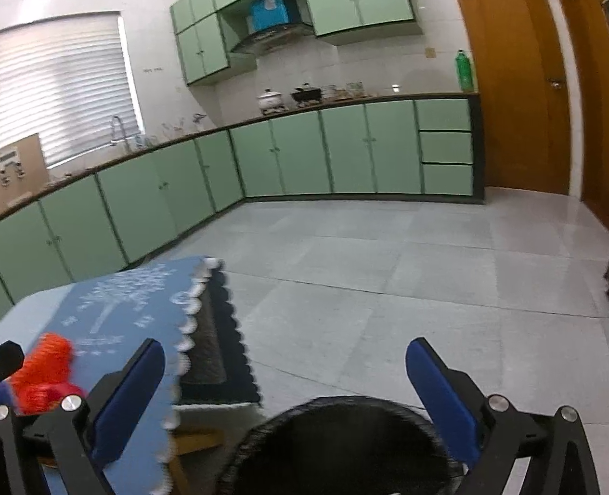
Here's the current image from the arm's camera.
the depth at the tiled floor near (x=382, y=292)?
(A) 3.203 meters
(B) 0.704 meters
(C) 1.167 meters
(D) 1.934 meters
(C)

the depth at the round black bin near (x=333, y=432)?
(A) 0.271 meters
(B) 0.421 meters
(B)

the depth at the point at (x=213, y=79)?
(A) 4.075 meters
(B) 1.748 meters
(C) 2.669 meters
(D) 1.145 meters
(C)

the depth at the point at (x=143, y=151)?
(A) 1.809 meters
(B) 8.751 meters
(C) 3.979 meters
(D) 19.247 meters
(A)

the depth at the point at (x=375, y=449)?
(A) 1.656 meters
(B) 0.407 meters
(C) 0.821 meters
(B)

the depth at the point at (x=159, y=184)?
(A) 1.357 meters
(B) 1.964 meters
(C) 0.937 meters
(B)

